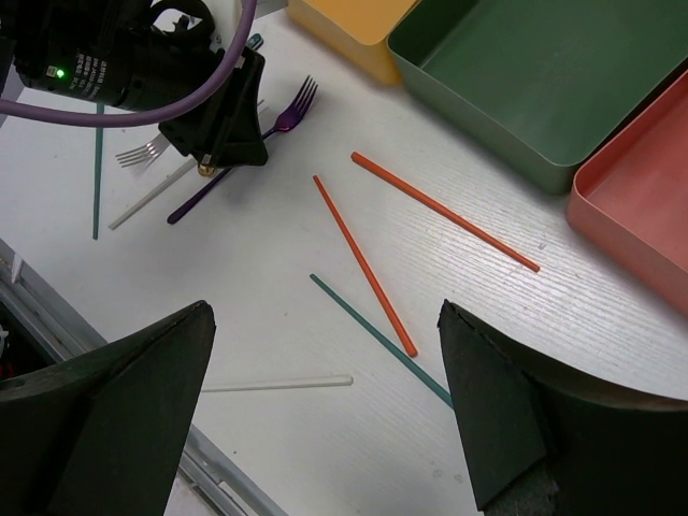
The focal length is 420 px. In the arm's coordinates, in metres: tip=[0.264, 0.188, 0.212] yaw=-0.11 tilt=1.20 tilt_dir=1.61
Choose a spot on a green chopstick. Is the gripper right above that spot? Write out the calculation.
Green chopstick: at (412, 366)
Where the gripper would land: (428, 353)
Gap right in the picture ≈ -0.013 m
Gap up in the picture ≈ -0.008 m
Picture right, in the arm's axes = (cos(yaw), sin(yaw)) = (cos(-0.11), sin(-0.11)) = (0.994, -0.110)
Picture up, in the arm's axes = (-sin(yaw), cos(yaw)) = (0.110, 0.994)
Move = gap right × picture right + gap up × picture up = -0.013 × (0.994, -0.110) + (-0.008) × (0.110, 0.994) = (-0.014, -0.007) m
Goal = tip + move = (0.264, 0.188) + (-0.014, -0.007) = (0.250, 0.181) m
Distance to move = √((-0.014)² + (-0.007)²) = 0.016 m
Lined up (within 0.02 m)? 0.016 < 0.02, so yes
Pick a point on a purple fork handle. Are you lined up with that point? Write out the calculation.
Purple fork handle: at (189, 204)
Where the gripper would land: (428, 353)
Gap right in the picture ≈ -0.245 m
Gap up in the picture ≈ 0.160 m
Picture right, in the arm's axes = (cos(yaw), sin(yaw)) = (cos(-0.11), sin(-0.11)) = (0.994, -0.110)
Picture up, in the arm's axes = (-sin(yaw), cos(yaw)) = (0.110, 0.994)
Move = gap right × picture right + gap up × picture up = -0.245 × (0.994, -0.110) + 0.160 × (0.110, 0.994) = (-0.226, 0.186) m
Goal = tip + move = (0.264, 0.188) + (-0.226, 0.186) = (0.038, 0.374) m
Distance to move = √((-0.226)² + 0.186²) = 0.293 m
Lined up (within 0.02 m)? 0.293 ≥ 0.02, so no
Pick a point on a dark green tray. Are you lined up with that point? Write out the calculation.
Dark green tray: at (541, 80)
Where the gripper would land: (428, 353)
Gap right in the picture ≈ 0.104 m
Gap up in the picture ≈ 0.216 m
Picture right, in the arm's axes = (cos(yaw), sin(yaw)) = (cos(-0.11), sin(-0.11)) = (0.994, -0.110)
Picture up, in the arm's axes = (-sin(yaw), cos(yaw)) = (0.110, 0.994)
Move = gap right × picture right + gap up × picture up = 0.104 × (0.994, -0.110) + 0.216 × (0.110, 0.994) = (0.127, 0.203) m
Goal = tip + move = (0.264, 0.188) + (0.127, 0.203) = (0.391, 0.391) m
Distance to move = √(0.127² + 0.203²) = 0.239 m
Lined up (within 0.02 m)? 0.239 ≥ 0.02, so no
